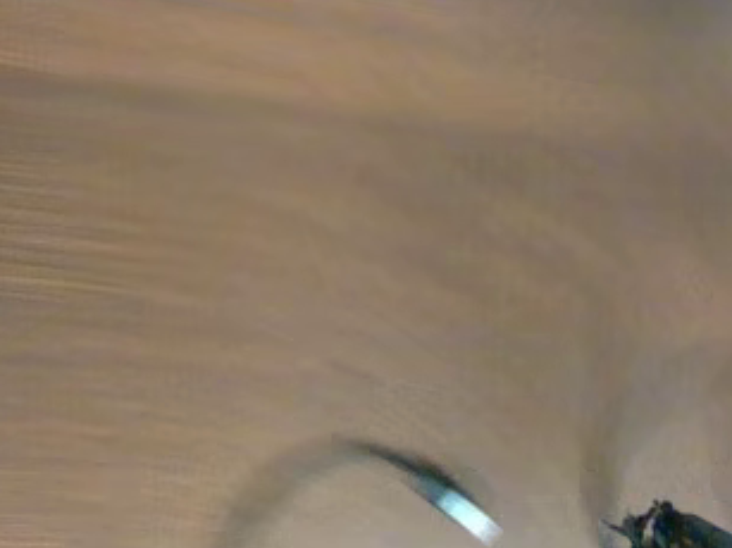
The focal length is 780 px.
<question>I'd like to know which is nearer the camera: the spot at pixel column 75, row 46 or the spot at pixel column 635, row 239. Answer in a sentence.</question>
<answer>Between the spot at pixel column 75, row 46 and the spot at pixel column 635, row 239, the one more in the foreground is the spot at pixel column 75, row 46.</answer>
<question>Let me know the depth of the spot at pixel column 342, row 172. I need it in cm. Answer in a sentence.</question>
<answer>Relative to the camera, the spot at pixel column 342, row 172 sits at a depth of 37.2 cm.</answer>
<question>Out of the spot at pixel column 706, row 8 and the spot at pixel column 98, row 430, which is closer in? Answer in a sentence.</question>
<answer>Depth-wise, of the spot at pixel column 706, row 8 and the spot at pixel column 98, row 430, the nearer is the spot at pixel column 98, row 430.</answer>
<question>What depth does the camera see the spot at pixel column 32, row 506 at, in cm? Answer in a sentence.</question>
<answer>The spot at pixel column 32, row 506 is at a depth of 31.2 cm.</answer>
